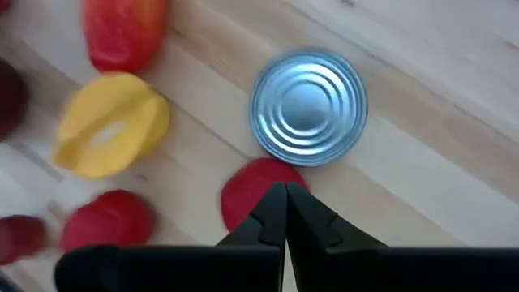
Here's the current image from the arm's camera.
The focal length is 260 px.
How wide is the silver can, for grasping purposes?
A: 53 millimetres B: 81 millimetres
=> B
